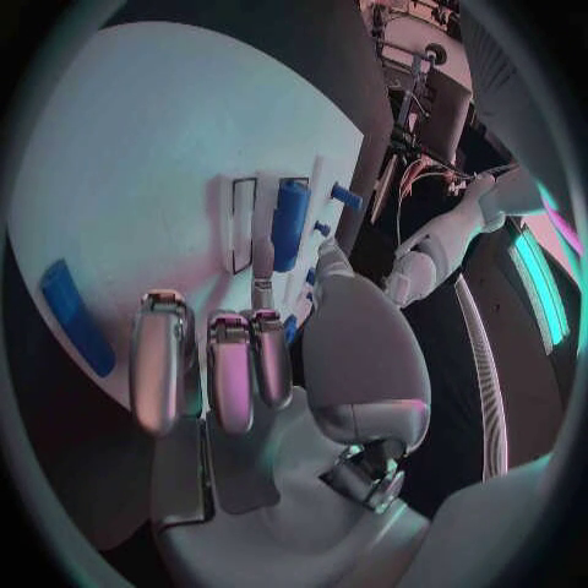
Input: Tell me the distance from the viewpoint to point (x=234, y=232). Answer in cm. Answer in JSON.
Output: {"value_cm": 10.2}
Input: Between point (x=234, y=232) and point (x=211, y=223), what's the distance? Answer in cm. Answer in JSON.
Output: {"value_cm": 1.6}
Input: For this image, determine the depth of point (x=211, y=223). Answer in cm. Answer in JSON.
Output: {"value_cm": 9.5}
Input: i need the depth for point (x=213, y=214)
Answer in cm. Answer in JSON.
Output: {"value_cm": 9.4}
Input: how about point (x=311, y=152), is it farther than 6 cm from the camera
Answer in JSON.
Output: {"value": true}
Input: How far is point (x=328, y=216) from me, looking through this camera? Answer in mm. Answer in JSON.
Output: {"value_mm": 247}
